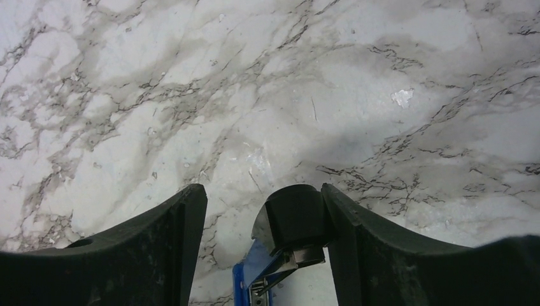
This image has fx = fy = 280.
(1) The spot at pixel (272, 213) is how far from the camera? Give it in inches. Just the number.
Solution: 5
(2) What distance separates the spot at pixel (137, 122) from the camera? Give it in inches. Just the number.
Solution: 11
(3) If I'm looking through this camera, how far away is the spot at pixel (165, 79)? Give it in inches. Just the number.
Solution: 11
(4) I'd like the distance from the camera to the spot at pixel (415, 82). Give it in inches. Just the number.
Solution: 8
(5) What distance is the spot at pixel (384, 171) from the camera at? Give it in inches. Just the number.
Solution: 9
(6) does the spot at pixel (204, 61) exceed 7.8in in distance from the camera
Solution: Yes.
